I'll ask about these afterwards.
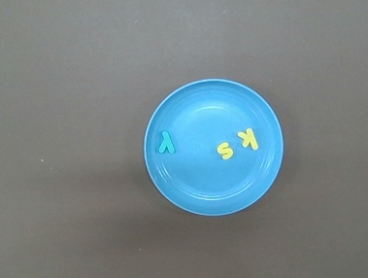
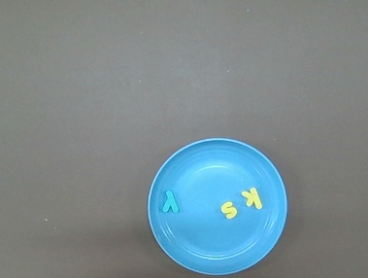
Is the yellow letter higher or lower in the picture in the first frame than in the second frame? Higher
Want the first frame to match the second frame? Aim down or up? Up
